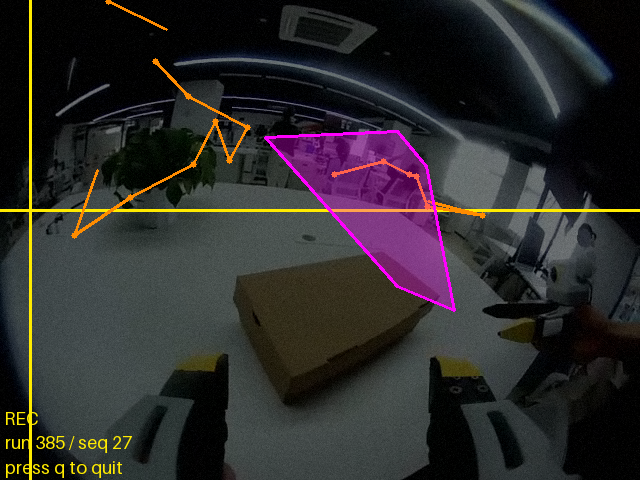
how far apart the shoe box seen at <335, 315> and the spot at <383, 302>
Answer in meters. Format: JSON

{"value_m": 0.08}

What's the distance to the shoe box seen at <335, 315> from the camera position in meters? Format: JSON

{"value_m": 0.25}

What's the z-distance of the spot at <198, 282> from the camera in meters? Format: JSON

{"value_m": 0.35}

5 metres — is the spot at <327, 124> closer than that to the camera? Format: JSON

{"value": true}

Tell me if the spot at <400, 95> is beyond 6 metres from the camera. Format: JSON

{"value": false}

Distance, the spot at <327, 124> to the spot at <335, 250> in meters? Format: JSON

{"value_m": 2.86}

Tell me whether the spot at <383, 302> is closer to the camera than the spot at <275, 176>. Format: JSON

{"value": true}

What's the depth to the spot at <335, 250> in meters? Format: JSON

{"value_m": 0.59}

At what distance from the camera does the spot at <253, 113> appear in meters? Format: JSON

{"value_m": 4.68}

